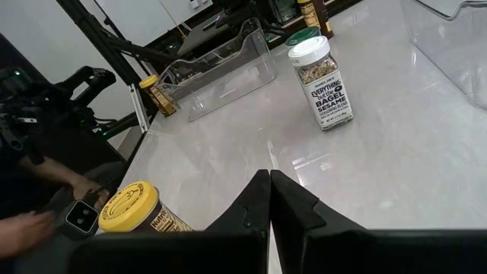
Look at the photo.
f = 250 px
Operator: Quick one: is the white-lidded spice jar at (313, 62) under 9 cm wide?
[1] Yes [2] No
Robot: 1
Operator: I need to know which is nearer the camera, the white-lidded spice jar at (313, 62) or the yellow-lidded spice jar at (134, 211).
[1] the yellow-lidded spice jar [2] the white-lidded spice jar
Robot: 1
Operator: longest dimension the white-lidded spice jar at (313, 62)
[1] 18 cm [2] 11 cm
Robot: 2
Operator: The yellow-lidded spice jar at (134, 211) is how far from the white-lidded spice jar at (313, 62)?
[1] 11 cm [2] 22 cm
Robot: 2
